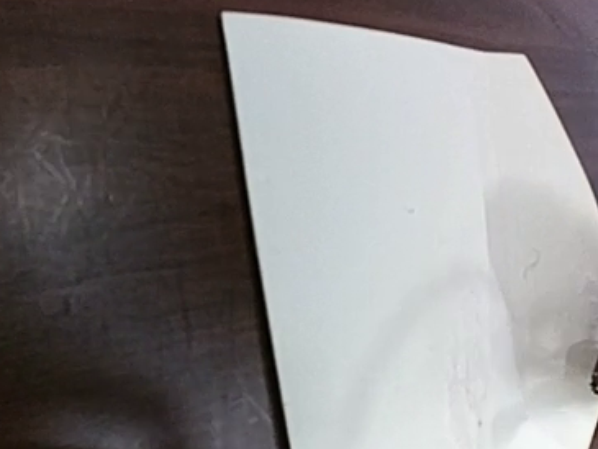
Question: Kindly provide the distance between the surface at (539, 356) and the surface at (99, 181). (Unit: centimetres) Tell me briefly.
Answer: roughly 17.9 centimeters

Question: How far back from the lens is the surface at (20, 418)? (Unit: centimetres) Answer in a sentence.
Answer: Its depth is about 8.7 centimeters.

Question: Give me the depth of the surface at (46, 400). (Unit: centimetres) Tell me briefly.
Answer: 9.1 centimeters from the camera.

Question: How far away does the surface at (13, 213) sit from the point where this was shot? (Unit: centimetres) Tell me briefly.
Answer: Close to 9.0 centimeters.

